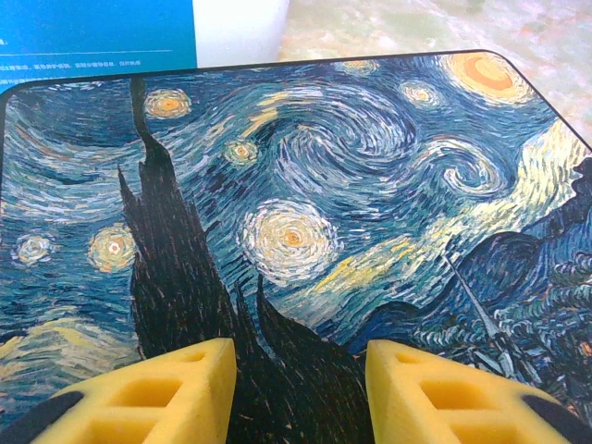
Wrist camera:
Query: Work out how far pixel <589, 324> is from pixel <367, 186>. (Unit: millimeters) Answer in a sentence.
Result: The direct distance between pixel <589, 324> and pixel <367, 186> works out to 86mm.
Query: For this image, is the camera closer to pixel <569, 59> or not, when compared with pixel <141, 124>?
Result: no
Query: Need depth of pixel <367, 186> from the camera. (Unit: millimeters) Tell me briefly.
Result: By my estimate, pixel <367, 186> is 135mm from the camera.
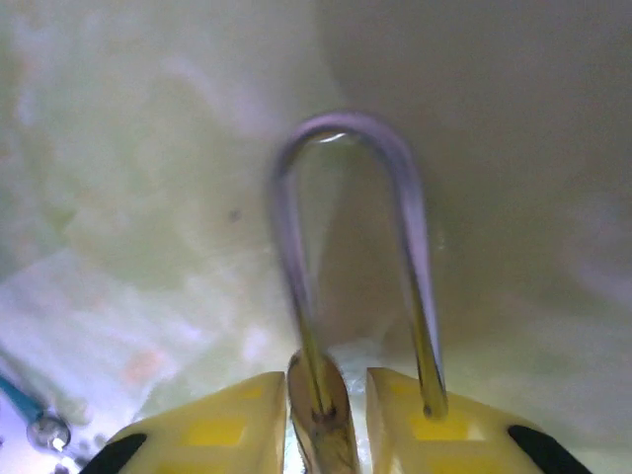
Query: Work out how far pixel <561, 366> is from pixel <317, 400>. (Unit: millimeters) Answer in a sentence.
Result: The direct distance between pixel <561, 366> and pixel <317, 400> works out to 49mm.
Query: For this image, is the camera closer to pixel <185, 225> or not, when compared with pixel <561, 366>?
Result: no
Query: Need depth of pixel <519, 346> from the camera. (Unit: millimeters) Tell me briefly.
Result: By my estimate, pixel <519, 346> is 69mm from the camera.
